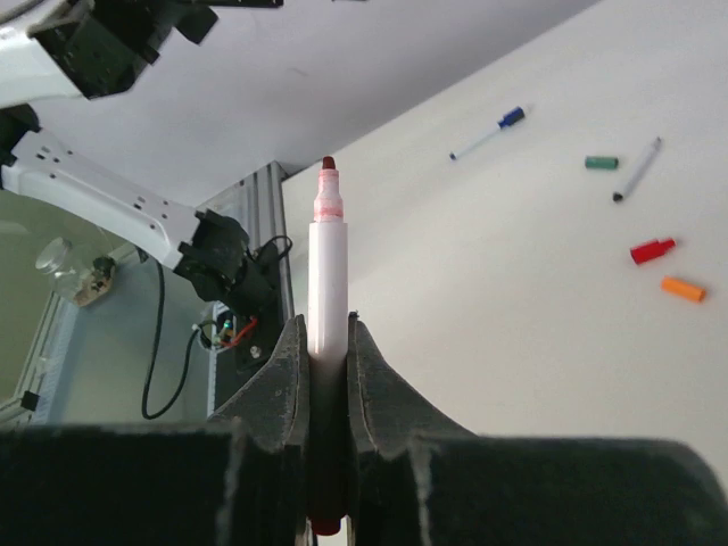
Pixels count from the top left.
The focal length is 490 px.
What's the camera depth reading for the point at x=283, y=167? Round it. Tell me briefly.
The point at x=283, y=167 sits 35 inches from the camera.
How much farther than the point at x=324, y=204 is the point at x=287, y=311 from the camera? Round it. Answer in a sentence.
Taking the point at x=324, y=204 as the reference, the point at x=287, y=311 is farther away by 20 inches.
Range to the point at x=224, y=361? Round it. Answer in a sentence.
In camera coordinates, the point at x=224, y=361 has a depth of 25 inches.
Estimate the real-world distance between the point at x=287, y=311 and the point at x=324, y=204. Round it. Answer in a sentence.
Going straight from the point at x=287, y=311 to the point at x=324, y=204 covers 21 inches.
